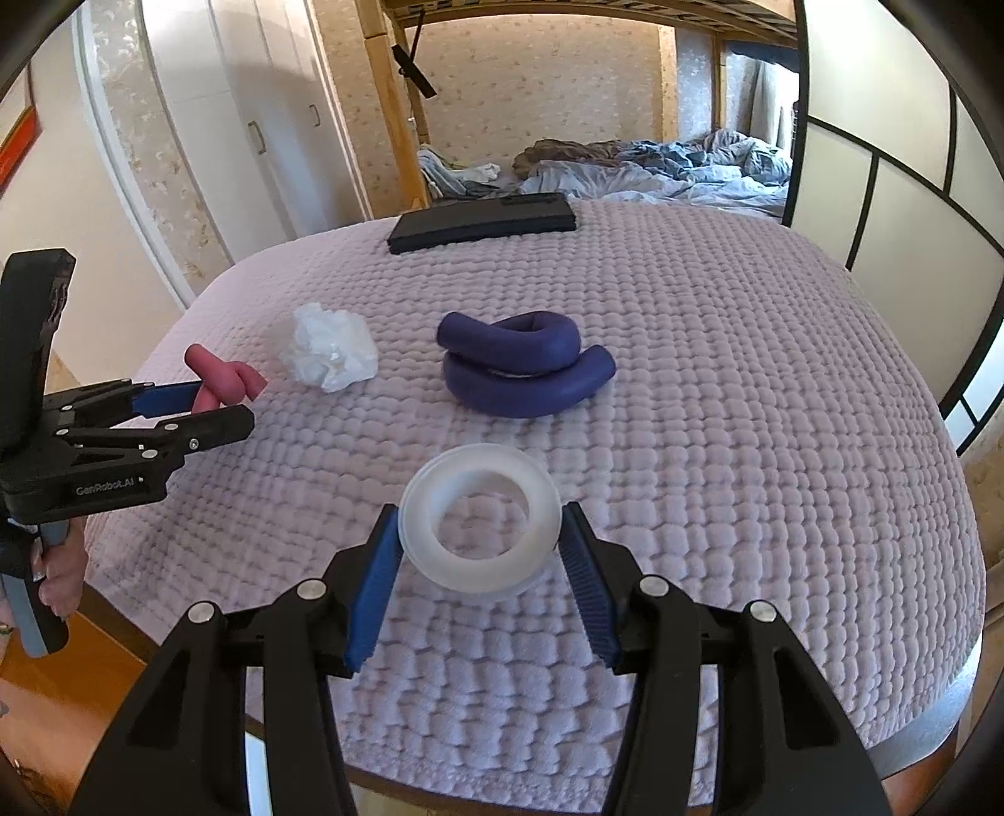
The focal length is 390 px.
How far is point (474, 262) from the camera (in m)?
0.299
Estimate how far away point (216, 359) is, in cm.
16.6
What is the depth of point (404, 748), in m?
0.108
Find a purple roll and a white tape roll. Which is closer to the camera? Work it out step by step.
Purple roll: at (538, 341), depth ≈ 17.1 cm
White tape roll: at (472, 469), depth ≈ 13.2 cm
Compare the depths: 13.2 < 17.1
Closer to the camera: white tape roll
